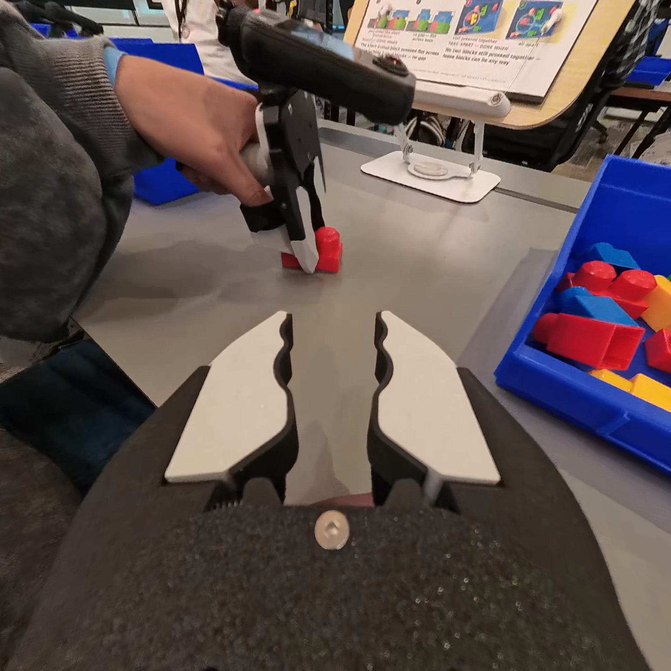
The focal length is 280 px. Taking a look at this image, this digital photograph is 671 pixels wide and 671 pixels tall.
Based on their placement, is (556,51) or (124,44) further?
(124,44)

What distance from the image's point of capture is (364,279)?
0.305 metres

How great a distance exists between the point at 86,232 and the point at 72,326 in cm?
12.9

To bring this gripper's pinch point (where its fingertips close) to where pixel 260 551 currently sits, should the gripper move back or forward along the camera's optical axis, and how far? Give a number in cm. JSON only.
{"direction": "back", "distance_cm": 9.7}

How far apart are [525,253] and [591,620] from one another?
1.309 feet

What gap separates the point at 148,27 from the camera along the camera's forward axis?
3.658 metres

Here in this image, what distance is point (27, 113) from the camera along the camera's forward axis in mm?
166

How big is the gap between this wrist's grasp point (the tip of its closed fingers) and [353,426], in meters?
0.089

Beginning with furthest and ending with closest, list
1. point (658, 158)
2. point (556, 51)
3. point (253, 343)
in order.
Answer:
point (658, 158) → point (556, 51) → point (253, 343)

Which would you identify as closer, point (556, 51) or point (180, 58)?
point (556, 51)

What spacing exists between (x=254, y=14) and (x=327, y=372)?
230 mm

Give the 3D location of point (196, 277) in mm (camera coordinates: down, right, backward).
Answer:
(-61, -146, -295)

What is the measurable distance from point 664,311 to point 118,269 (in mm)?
530

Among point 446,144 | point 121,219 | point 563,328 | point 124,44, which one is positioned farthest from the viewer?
point 446,144

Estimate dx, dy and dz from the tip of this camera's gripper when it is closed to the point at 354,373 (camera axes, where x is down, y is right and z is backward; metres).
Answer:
(0.040, 0.016, -0.079)

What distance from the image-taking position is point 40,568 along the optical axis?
7.47 inches

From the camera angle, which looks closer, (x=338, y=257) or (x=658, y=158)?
(x=338, y=257)

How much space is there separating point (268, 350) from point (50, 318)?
228 mm

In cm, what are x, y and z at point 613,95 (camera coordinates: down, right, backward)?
(-127.0, 147.1, -148.8)

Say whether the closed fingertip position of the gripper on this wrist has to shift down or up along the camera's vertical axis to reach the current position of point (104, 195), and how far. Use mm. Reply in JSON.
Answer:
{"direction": "up", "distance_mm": 102}

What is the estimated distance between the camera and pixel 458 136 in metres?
2.263

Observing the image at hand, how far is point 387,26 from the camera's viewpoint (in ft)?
1.306

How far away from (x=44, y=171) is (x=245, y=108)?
0.138 metres

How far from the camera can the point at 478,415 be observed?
0.076 metres

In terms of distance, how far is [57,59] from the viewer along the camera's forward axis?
0.577ft

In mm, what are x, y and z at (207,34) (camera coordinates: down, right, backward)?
(-1148, -489, -1072)

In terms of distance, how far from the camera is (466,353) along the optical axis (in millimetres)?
240
